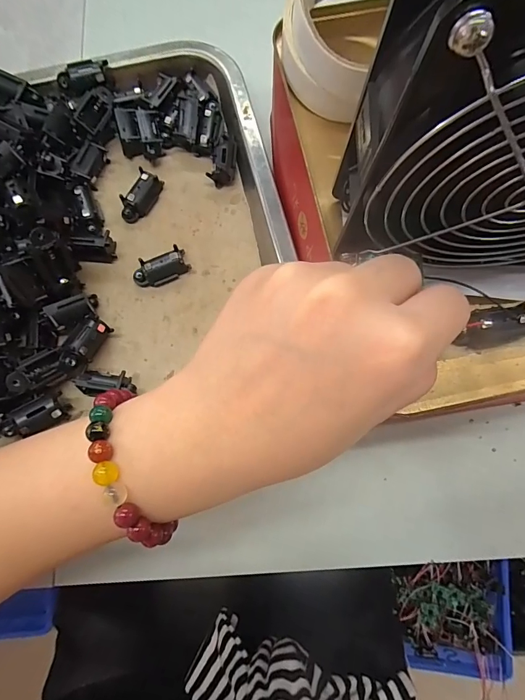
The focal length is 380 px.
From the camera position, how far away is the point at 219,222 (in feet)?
0.864

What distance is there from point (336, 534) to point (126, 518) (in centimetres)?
14.1

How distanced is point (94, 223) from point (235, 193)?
0.097 meters

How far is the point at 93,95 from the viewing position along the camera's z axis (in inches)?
9.88

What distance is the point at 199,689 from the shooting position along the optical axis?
299 mm

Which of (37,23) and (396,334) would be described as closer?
(396,334)

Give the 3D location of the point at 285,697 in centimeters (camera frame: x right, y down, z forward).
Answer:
(1.4, 20.9, 22.8)

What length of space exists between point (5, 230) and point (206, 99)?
15.9cm

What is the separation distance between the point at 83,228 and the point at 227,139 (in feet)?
0.375

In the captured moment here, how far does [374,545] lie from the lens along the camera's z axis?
22.2 centimetres

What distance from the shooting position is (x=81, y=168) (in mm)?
254

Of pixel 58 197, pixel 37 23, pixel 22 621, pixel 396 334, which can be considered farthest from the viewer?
pixel 22 621

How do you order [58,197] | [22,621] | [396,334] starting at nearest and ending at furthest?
[396,334]
[58,197]
[22,621]

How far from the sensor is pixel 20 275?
0.687ft

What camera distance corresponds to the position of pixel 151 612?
34.7 cm

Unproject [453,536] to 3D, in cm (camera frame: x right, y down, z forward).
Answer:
(11.4, 11.2, 22.7)

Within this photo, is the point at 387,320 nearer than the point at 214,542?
Yes

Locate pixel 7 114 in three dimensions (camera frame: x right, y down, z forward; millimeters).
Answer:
(-162, -149, 240)

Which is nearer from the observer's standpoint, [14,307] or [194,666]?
[14,307]

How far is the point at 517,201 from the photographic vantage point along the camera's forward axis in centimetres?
13.5

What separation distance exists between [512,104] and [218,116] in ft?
0.716

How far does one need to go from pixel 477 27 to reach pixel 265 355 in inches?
3.58

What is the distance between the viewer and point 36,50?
0.961 feet
